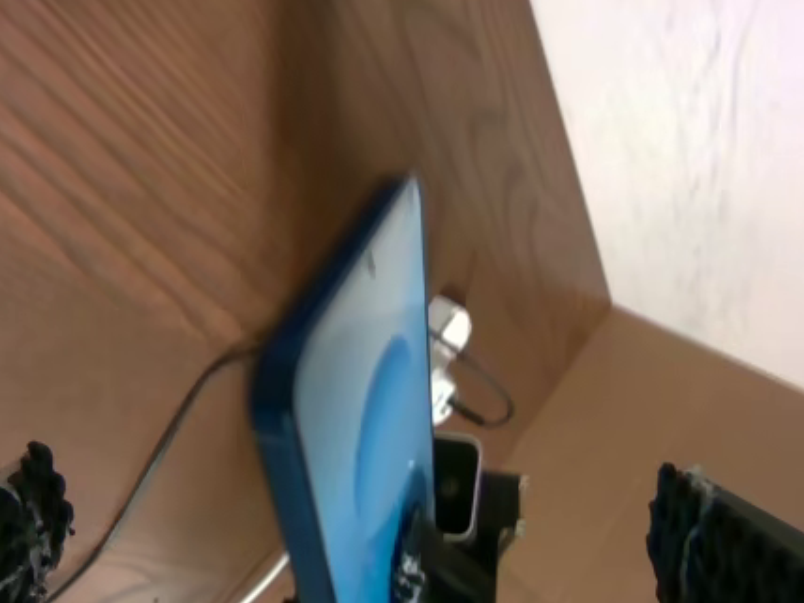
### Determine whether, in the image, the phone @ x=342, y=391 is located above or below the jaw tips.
Above.

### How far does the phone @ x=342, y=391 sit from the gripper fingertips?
0.8in.

